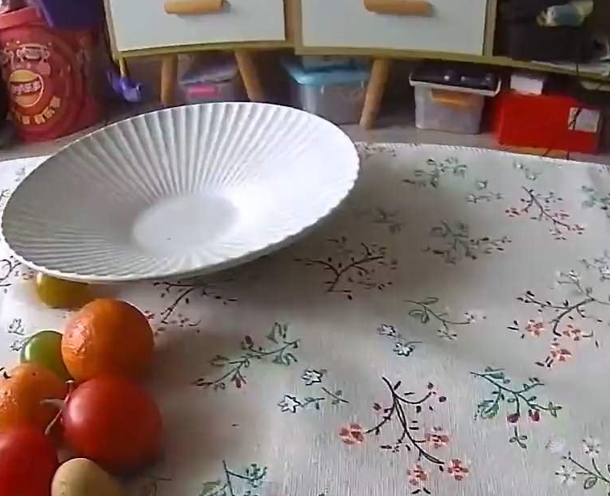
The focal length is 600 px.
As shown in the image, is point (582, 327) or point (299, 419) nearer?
point (299, 419)

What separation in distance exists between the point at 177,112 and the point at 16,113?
112.3 cm

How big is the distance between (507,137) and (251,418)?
110.3 cm

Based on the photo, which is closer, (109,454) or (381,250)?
(109,454)

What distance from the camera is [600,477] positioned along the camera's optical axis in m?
0.21

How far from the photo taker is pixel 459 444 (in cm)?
22.6

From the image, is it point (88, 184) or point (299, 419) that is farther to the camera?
point (88, 184)

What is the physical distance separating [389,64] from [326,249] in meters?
0.95

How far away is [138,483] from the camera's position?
21.4 centimetres

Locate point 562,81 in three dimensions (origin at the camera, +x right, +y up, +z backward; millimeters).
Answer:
(530, 369, -1146)

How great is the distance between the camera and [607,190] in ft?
1.30

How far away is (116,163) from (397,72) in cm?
96.7

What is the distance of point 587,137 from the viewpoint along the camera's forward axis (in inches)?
46.03

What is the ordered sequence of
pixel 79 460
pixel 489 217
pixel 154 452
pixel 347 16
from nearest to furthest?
pixel 79 460 < pixel 154 452 < pixel 489 217 < pixel 347 16

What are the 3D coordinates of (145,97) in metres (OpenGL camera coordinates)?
(-0.353, 0.348, -1.295)

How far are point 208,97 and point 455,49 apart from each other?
1.735 ft

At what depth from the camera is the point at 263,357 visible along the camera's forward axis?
26.6 centimetres

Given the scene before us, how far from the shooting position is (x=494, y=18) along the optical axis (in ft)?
3.52

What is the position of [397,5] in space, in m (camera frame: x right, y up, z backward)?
(0.174, 0.473, -1.080)

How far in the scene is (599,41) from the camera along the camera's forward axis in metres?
1.07

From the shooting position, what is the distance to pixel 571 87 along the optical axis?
1142 millimetres

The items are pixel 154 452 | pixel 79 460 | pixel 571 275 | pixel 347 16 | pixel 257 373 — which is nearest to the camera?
pixel 79 460

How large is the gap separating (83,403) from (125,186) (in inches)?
7.89
